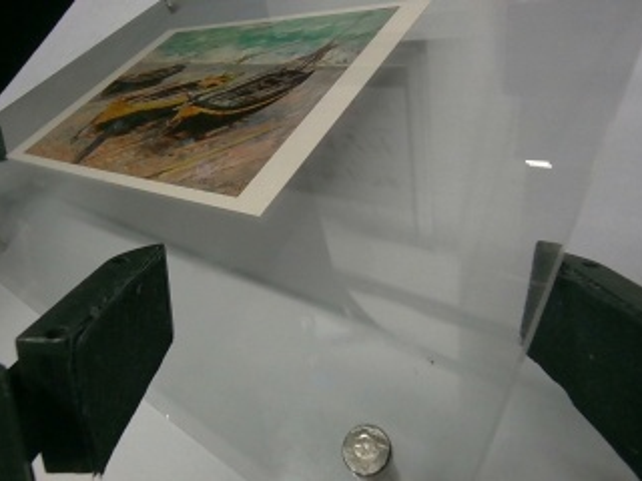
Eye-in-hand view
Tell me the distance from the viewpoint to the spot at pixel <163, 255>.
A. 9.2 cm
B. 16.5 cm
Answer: A.
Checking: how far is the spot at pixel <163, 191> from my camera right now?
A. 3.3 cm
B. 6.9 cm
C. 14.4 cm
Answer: C.
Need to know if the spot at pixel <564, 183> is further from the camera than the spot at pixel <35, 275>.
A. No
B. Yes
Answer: A.
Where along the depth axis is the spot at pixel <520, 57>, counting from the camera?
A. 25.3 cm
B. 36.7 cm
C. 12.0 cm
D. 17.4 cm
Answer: D.
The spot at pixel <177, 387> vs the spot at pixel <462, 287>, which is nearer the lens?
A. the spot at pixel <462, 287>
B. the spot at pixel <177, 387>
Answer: A.
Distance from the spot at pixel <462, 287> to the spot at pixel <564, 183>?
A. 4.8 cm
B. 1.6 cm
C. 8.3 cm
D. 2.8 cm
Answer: A.
